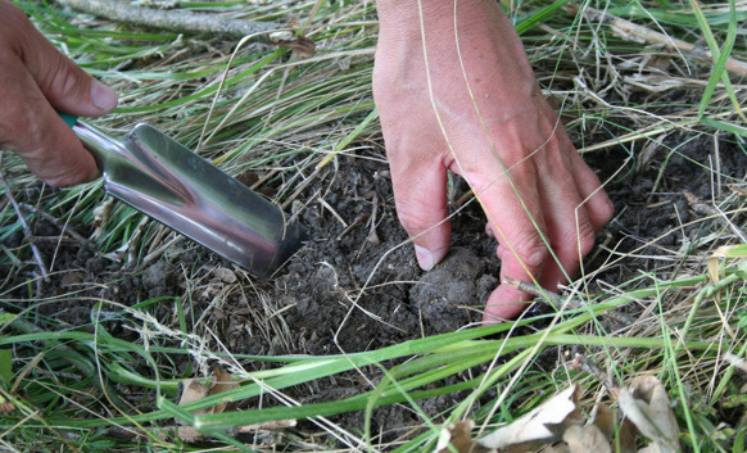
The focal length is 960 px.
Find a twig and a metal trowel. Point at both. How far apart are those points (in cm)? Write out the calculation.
Twig: at (561, 299), depth ≈ 59.9 cm
Metal trowel: at (193, 196), depth ≈ 71.6 cm
Offset in the image plane ≈ 26.2 cm
Depth offset = 71.6 - 59.9 = 11.7 cm
Straight-line distance = √(offset in the image plane² + depth offset²) = √(26.2² + 11.7²) = 28.7 cm
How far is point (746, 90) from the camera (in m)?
0.750
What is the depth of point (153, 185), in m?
0.715
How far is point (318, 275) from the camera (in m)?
0.701
